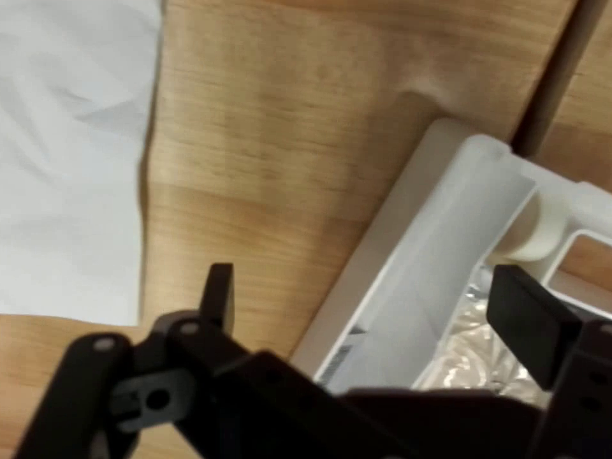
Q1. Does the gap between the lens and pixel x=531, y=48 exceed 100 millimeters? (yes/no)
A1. Yes.

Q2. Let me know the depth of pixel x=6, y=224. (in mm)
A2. About 198 millimeters.

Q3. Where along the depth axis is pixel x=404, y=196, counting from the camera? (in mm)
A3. The depth is 188 millimeters.

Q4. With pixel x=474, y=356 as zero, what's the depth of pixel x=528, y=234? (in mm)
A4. Roughly -34 millimeters.

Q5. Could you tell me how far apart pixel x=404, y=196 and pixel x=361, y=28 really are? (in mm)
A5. ~66 millimeters

